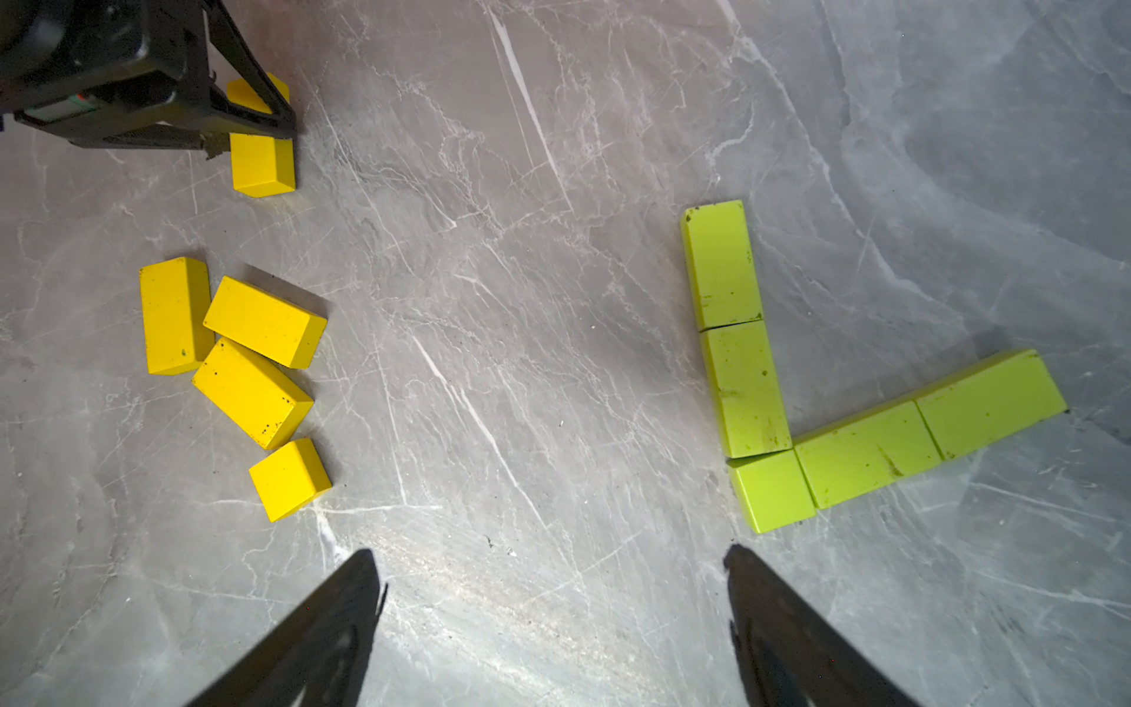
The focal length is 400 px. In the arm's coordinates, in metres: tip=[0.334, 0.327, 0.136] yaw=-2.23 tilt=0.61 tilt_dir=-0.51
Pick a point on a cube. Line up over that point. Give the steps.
Cube: pixel (288, 478)
Spot straight below the gripper: (578, 478)
Gap right in the picture ≈ -0.156 m
Gap up in the picture ≈ -0.001 m
Picture right, in the arm's axes = (cos(yaw), sin(yaw)) = (cos(-2.23), sin(-2.23)) = (-0.612, -0.790)
Picture up, in the arm's axes = (-sin(yaw), cos(yaw)) = (0.790, -0.612)
Move = gap right × picture right + gap up × picture up = -0.156 × (-0.612, -0.790) + (-0.001) × (0.790, -0.612) = (0.095, 0.124) m
New position = tip + move = (0.334, 0.327) + (0.095, 0.124) = (0.429, 0.451) m
Length of the move = √(0.095² + 0.124²) = 0.156 m
Lined up before moving (within 0.02 m)? 0.156 ≥ 0.02, so no
